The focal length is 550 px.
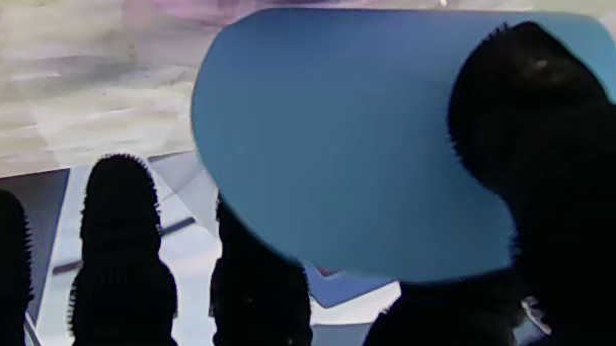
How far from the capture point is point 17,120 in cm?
19.5

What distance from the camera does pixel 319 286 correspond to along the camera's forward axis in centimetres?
44.7

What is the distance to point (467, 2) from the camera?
171 millimetres

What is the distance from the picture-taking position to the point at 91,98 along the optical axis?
18.8cm

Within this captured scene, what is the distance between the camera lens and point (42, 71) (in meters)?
0.147

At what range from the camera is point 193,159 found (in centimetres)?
43.9

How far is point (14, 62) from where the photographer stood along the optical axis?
13.5cm

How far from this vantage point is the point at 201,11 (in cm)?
13.1
